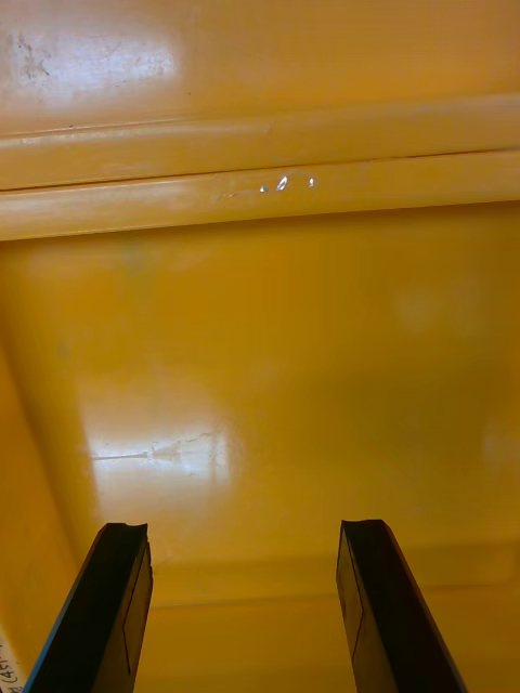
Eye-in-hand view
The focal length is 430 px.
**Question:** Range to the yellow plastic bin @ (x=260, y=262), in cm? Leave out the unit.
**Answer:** 20.7

